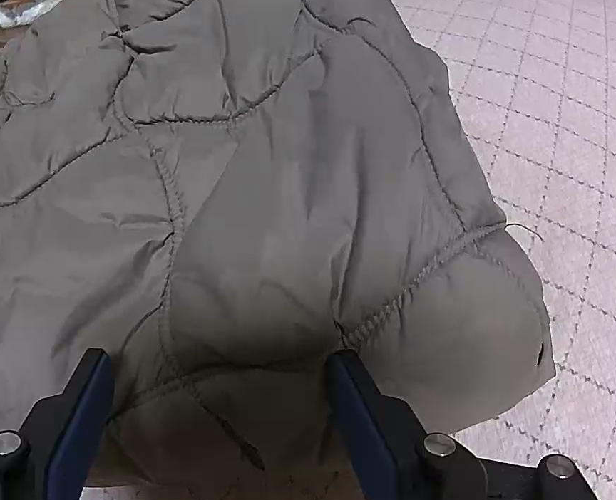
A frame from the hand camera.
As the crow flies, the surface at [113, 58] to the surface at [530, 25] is 32 cm.
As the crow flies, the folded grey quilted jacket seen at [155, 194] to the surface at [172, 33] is 9 cm.
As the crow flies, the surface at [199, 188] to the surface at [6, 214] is 8 cm.
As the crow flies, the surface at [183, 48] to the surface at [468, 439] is 21 cm.
